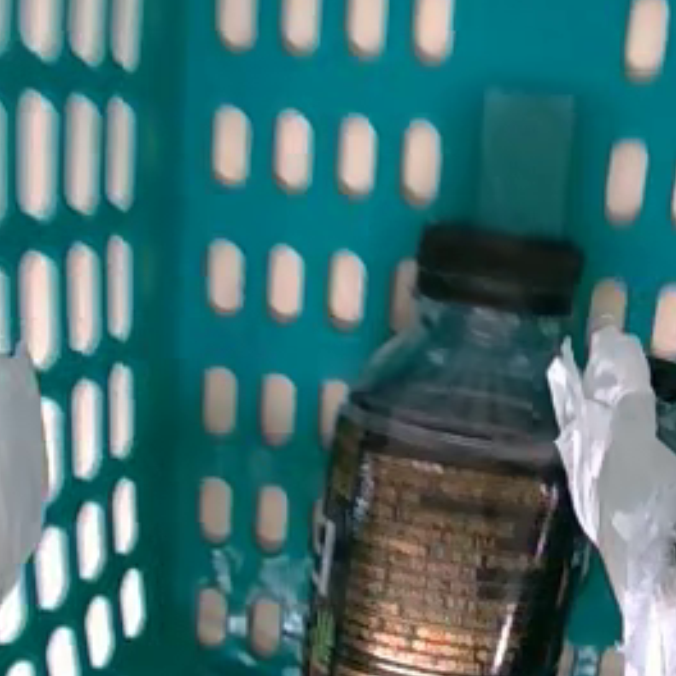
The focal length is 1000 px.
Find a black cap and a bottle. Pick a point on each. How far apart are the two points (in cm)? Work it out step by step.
Black cap: pixel (474, 265), depth ≈ 23.2 cm
Bottle: pixel (446, 539), depth ≈ 22.7 cm
Offset across the image ≈ 6.3 cm
Depth offset = 23.2 − 22.7 = 0.5 cm
Distance = √(offset across the image² + depth offset²) = √(6.3² + 0.5²) = 6.3 cm
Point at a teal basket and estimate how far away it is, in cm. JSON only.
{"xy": [108, 72], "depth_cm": 24.1}
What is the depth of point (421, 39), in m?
0.267
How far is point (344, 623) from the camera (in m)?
0.240
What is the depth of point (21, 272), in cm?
22.0
